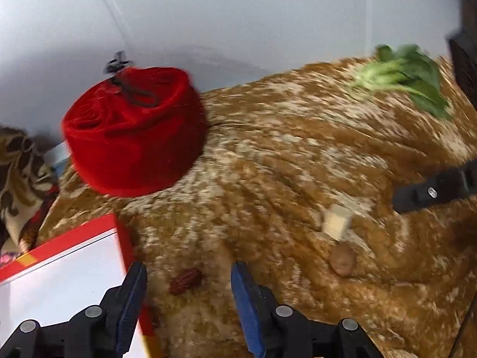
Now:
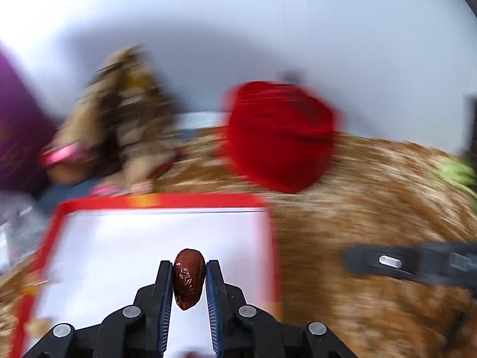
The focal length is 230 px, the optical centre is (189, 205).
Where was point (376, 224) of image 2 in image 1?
[280, 182]
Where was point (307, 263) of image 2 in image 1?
[195, 269]
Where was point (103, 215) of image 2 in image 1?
[9, 282]
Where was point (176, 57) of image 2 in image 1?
[29, 96]
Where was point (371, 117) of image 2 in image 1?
[251, 57]
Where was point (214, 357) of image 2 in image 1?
out of view
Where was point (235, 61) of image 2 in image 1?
[78, 72]
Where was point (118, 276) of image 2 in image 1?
hidden
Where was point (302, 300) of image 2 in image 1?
[199, 315]
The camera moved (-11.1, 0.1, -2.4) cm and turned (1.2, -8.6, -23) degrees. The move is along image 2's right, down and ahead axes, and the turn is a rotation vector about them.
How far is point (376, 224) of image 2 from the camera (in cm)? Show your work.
Same point in image 1: (280, 182)
Lens distortion: too large to triangulate
Depth by eye ≈ 21.0 cm
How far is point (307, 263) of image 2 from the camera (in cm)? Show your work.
Same point in image 1: (195, 269)
Lens distortion: too large to triangulate
Depth by eye ≈ 20.8 cm
